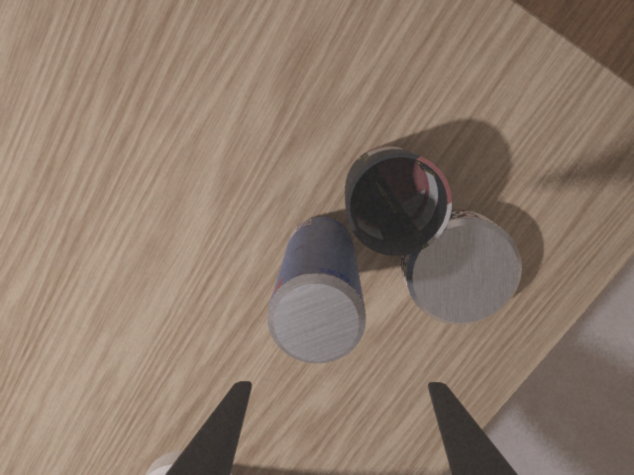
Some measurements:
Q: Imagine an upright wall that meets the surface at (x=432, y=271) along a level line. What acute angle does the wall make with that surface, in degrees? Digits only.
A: 90
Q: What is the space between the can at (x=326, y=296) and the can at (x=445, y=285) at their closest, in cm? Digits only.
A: 4
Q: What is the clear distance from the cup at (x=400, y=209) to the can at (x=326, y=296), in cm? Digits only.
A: 1
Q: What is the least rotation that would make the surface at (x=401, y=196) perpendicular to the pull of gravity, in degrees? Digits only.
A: 0
